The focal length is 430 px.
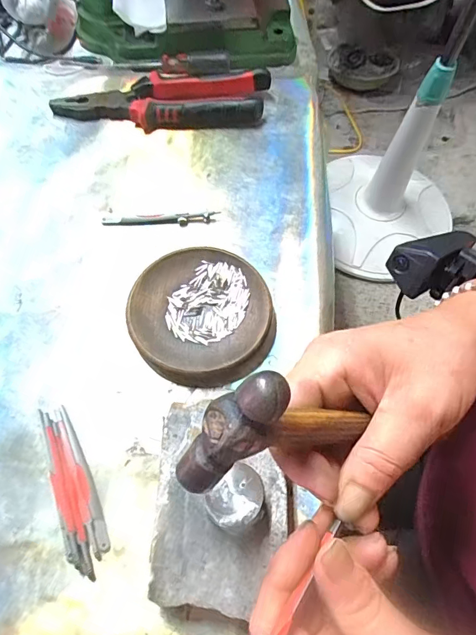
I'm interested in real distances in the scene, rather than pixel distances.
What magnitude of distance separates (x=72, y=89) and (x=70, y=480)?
412 millimetres

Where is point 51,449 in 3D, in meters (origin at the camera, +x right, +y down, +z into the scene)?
(-0.132, 0.093, 0.303)

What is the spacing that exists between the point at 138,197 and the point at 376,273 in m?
0.711

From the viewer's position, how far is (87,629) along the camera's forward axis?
26.4 centimetres

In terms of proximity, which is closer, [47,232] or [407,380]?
[407,380]

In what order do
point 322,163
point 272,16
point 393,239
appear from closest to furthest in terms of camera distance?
point 322,163, point 272,16, point 393,239

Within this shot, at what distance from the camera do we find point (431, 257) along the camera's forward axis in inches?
10.37

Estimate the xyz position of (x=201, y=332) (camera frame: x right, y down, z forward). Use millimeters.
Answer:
(-29, 12, 346)

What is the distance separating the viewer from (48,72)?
0.494 m

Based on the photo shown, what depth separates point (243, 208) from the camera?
0.406 m

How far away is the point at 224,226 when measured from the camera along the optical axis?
0.395 meters

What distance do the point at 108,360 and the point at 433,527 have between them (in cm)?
28.4

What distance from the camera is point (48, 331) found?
348 millimetres

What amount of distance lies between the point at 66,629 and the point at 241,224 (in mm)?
325

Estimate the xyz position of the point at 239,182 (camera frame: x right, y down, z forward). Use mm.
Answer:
(2, -132, 423)

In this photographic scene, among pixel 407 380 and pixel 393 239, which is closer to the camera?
pixel 407 380

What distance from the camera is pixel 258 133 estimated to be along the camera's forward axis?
450 millimetres

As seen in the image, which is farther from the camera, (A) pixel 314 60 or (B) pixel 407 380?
(A) pixel 314 60

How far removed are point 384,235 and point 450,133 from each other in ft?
1.568

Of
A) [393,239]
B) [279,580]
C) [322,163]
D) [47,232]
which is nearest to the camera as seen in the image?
[279,580]

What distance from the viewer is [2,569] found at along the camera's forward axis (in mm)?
276

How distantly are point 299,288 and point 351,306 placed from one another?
0.624m

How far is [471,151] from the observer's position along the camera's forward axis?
1.160 meters
